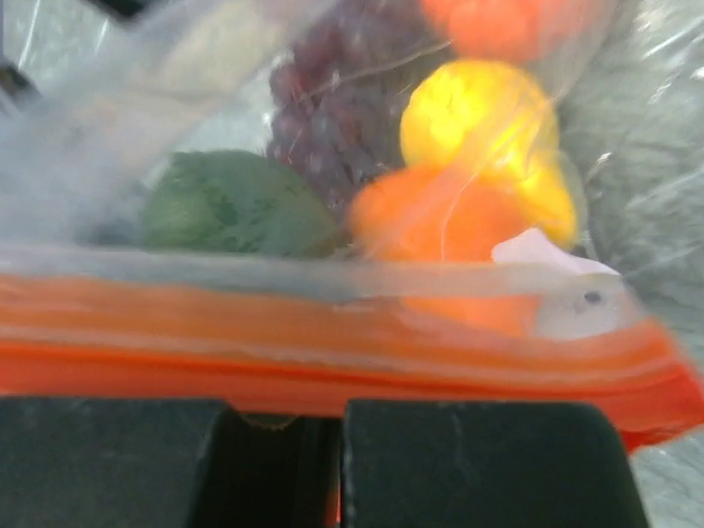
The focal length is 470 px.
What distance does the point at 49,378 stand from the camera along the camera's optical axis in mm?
64

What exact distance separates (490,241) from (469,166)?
0.031 meters

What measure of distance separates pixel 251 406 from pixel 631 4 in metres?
0.218

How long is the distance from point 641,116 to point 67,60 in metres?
0.443

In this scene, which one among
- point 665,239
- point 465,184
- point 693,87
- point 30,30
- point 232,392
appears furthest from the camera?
point 30,30

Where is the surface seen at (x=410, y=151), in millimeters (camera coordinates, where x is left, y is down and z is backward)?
(-22, -43, -178)

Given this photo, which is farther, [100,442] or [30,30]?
[30,30]

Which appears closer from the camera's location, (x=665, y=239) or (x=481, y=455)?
(x=481, y=455)

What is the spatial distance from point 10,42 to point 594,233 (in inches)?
21.19

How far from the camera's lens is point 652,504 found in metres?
0.242

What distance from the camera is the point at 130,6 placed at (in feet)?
1.109

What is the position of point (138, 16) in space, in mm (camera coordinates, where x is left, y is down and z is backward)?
(153, -177, -335)

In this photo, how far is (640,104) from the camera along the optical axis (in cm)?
19.6

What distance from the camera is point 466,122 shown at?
0.166m

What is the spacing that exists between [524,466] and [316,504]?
4.2cm

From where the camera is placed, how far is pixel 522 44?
0.185 m

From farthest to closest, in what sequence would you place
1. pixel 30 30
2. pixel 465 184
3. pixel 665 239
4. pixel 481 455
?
pixel 30 30 > pixel 665 239 > pixel 465 184 > pixel 481 455

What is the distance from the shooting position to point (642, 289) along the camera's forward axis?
21.6cm

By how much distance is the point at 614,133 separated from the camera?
0.205 metres

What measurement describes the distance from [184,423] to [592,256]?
9.08 inches

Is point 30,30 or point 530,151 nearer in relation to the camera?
point 530,151

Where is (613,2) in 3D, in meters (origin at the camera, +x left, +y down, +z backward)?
(-0.109, -0.109, -0.190)

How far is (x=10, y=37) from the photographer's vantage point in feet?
1.474
